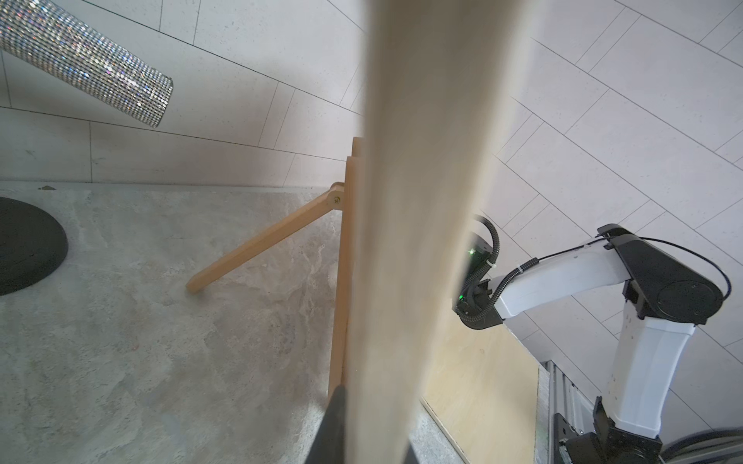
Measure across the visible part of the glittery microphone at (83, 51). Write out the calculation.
Real size ≈ 3.7 cm
Endpoints: (68, 83), (95, 30)
Size in pixels = √((95 − 68)² + (83 − 30)²) = 59 px
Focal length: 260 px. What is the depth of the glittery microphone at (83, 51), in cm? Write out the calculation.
Distance = focal length × real size ÷ size in pixels = 260 × 3.7 ÷ 59 = 16.3 cm
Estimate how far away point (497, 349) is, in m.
0.598
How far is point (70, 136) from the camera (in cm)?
31.7
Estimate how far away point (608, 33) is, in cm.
59.3
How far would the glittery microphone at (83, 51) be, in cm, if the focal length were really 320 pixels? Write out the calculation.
Distance = focal length × real size ÷ size in pixels = 320 × 3.7 ÷ 59 = 20.1 cm
